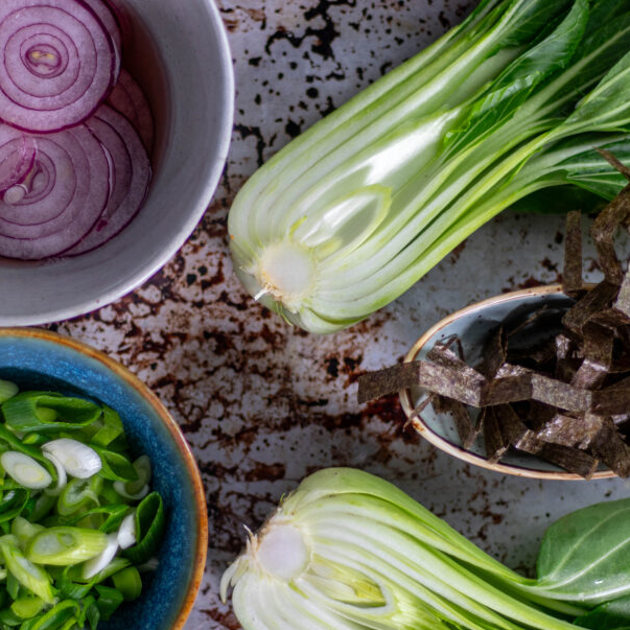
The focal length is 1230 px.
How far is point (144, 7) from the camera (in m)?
0.35
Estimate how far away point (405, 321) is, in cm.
40.9
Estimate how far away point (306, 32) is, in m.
0.41
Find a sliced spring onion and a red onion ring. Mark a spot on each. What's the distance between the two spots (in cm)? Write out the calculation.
Sliced spring onion: pixel (48, 412), depth ≈ 37.2 cm
Red onion ring: pixel (45, 194), depth ≈ 36.2 cm
Gap in the image plane ≈ 6.4 cm
Depth gap = 37.2 - 36.2 = 1.0 cm
Total distance = sqrt(gap in the image plane^2 + depth gap^2) = sqrt(6.4^2 + 1.0^2) = 6.5 cm
